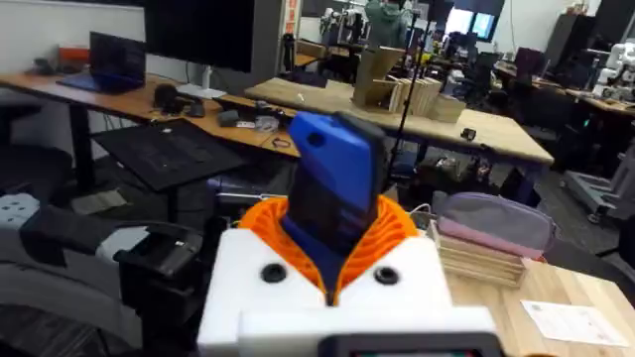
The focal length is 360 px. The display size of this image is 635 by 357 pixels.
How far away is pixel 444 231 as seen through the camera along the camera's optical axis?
75.1cm

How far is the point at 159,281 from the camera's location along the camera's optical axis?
0.341 meters

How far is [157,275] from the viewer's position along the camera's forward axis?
0.339 m

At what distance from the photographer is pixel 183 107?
1591 millimetres

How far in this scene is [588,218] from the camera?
3.025 m

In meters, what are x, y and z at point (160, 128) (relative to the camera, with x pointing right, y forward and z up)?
(-0.489, 1.099, 0.136)

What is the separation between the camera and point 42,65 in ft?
5.916

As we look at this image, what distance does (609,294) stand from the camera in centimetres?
78.2

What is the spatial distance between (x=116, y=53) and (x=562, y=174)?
425.5cm

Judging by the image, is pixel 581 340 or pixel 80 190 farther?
pixel 80 190

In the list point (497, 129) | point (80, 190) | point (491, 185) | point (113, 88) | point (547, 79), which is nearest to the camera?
point (113, 88)

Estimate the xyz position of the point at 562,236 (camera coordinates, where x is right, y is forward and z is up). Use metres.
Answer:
(1.769, 2.670, -0.467)

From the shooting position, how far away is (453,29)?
5553 mm

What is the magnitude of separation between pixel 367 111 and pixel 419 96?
1.142 feet

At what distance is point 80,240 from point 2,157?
1603mm

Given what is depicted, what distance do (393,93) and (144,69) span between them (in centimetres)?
136.9

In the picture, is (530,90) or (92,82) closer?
(92,82)

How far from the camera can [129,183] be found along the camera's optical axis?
7.428 feet

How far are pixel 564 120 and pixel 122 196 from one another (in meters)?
4.509

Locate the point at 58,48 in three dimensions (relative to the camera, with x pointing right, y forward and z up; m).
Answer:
(-1.376, 1.891, 0.654)

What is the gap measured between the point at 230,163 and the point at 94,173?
171.7cm

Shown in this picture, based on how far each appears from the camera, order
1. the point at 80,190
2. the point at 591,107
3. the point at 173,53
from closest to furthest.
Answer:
the point at 173,53
the point at 80,190
the point at 591,107
